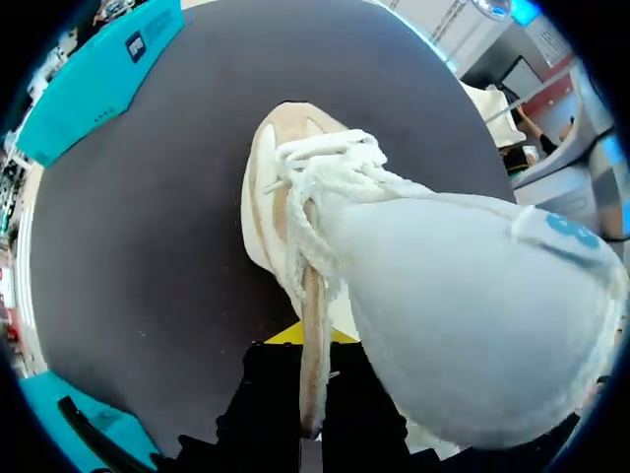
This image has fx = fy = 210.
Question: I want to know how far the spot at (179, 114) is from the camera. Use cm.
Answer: 17.4

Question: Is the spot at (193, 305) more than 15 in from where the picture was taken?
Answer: no

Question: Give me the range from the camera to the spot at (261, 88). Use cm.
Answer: 19.4

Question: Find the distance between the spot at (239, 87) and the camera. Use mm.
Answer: 191

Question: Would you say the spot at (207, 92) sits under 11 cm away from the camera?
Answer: no

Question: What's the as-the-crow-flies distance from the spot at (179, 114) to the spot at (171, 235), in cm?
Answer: 14.8

